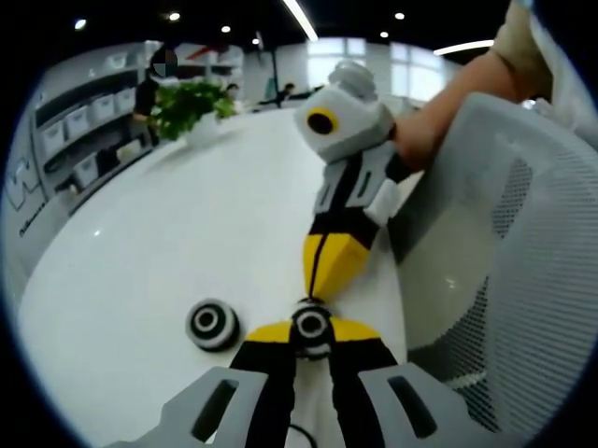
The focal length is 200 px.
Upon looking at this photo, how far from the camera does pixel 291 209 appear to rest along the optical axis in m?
0.26

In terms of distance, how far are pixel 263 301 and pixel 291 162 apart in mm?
313

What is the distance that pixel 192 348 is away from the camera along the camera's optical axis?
122 millimetres

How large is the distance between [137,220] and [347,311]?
391 millimetres

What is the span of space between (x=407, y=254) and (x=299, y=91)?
501.6 centimetres

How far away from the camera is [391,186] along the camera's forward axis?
131 millimetres

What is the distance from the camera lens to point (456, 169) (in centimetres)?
15.2

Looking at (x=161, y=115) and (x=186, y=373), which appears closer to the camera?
(x=186, y=373)

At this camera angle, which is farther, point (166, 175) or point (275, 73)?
point (275, 73)

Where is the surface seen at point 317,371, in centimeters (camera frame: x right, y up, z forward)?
(0.7, -9.8, 11.3)

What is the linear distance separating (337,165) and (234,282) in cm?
14.7

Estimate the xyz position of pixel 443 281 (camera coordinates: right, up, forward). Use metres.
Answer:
(0.127, -0.048, 0.150)

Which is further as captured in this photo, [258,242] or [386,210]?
[258,242]

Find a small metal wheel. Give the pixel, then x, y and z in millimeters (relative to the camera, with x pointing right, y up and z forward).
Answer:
(312, 327), at (4, -66, 123)

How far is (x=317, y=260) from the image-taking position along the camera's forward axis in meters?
0.14

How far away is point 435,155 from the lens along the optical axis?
0.570 ft

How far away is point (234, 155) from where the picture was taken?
0.49m

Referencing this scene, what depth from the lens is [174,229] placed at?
0.25 metres
